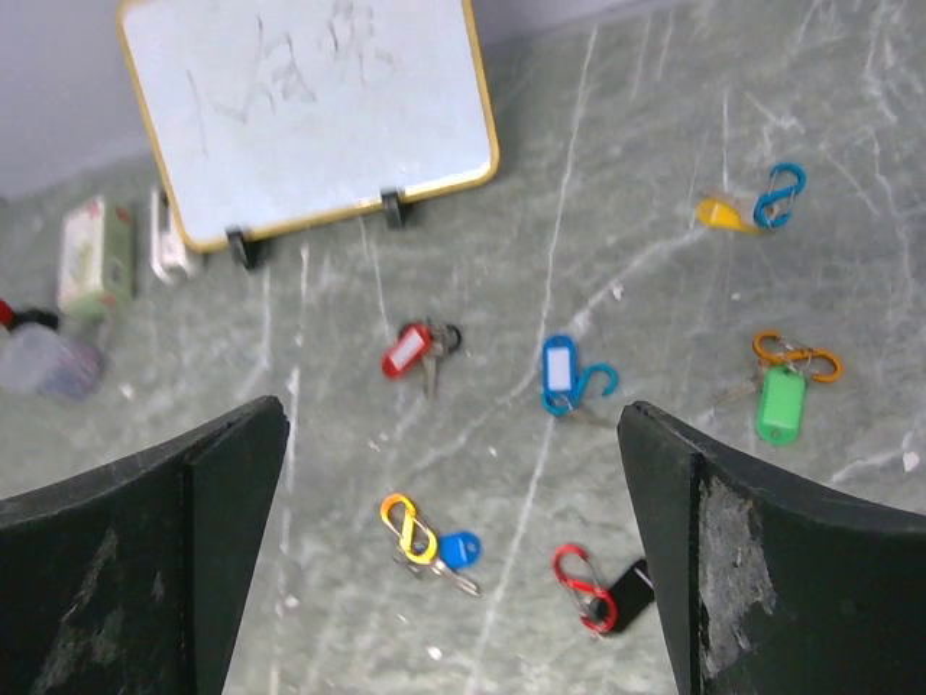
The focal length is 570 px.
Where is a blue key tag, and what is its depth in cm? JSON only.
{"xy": [460, 549], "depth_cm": 37.2}
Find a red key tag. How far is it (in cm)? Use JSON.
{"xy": [415, 340], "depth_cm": 42.3}
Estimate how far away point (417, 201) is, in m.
0.48
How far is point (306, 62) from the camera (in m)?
0.45
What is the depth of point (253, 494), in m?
0.13
